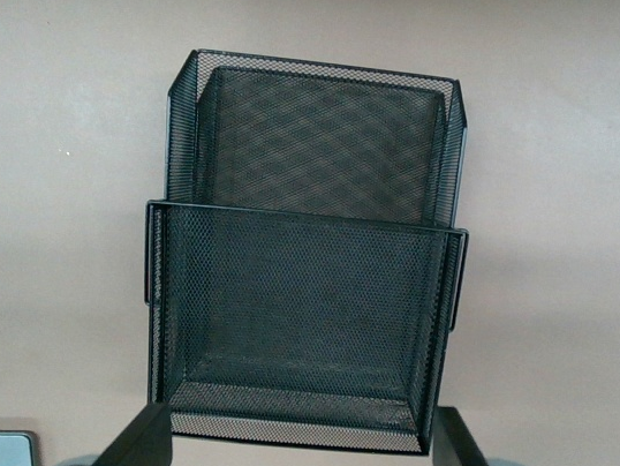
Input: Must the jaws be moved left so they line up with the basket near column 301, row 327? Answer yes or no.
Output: yes
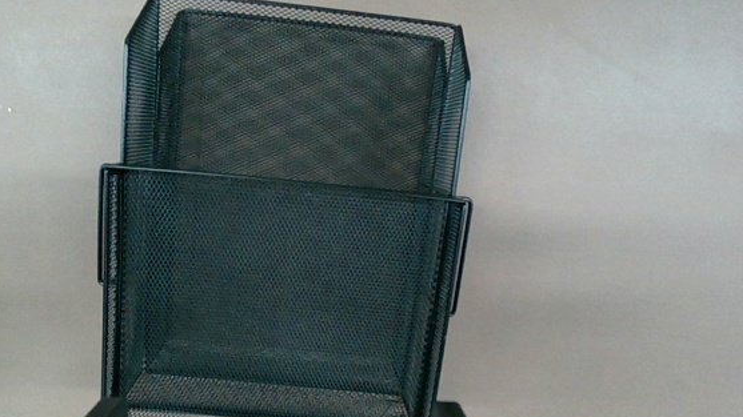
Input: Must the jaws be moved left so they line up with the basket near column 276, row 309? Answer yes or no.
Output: yes
